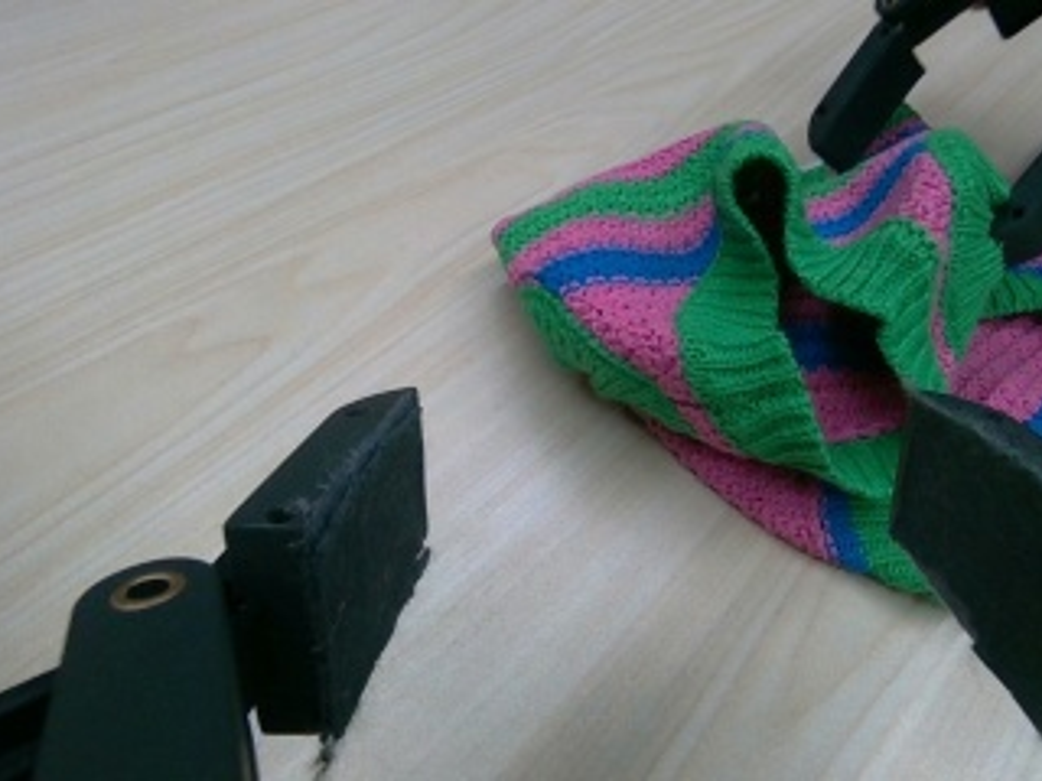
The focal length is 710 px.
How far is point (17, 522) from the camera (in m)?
0.17
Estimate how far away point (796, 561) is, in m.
0.17
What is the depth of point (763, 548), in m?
0.17
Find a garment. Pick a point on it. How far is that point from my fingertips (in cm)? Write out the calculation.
Where the fingertips would meet: pixel (659, 437), depth ~ 11.4 cm
Garment: pixel (760, 291), depth ~ 16.6 cm
Ahead = object depth - fingertip depth = 16.6 - 11.4 = 5.2 cm
Right of the fingertips ~ 2.8 cm
Down from the fingertips ~ -3.1 cm
Straight-line distance = sqrt(ahead**2 + right**2 + down**2) = sqrt(5.2**2 + 2.8**2 + (-3.1)**2) = 6.7 cm
